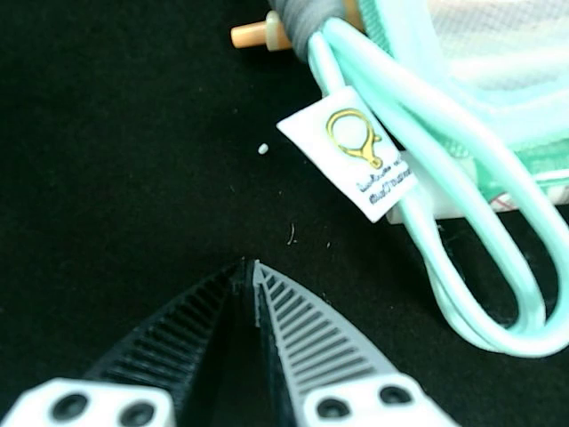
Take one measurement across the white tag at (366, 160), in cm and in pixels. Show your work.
True span ≈ 3.8 cm
Endpoints: (311, 105), (401, 195)
Span in pixels = √((401 − 311)² + (195 − 105)²) = 127 px
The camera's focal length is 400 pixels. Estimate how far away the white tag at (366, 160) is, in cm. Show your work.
Depth = focal length × true span ÷ span in pixels = 400 × 3.8 ÷ 127 = 12.0 cm
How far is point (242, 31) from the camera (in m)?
0.15
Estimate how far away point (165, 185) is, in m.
0.15
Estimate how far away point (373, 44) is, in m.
0.12
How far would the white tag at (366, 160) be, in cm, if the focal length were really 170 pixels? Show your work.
Depth = focal length × true span ÷ span in pixels = 170 × 3.8 ÷ 127 = 5.1 cm
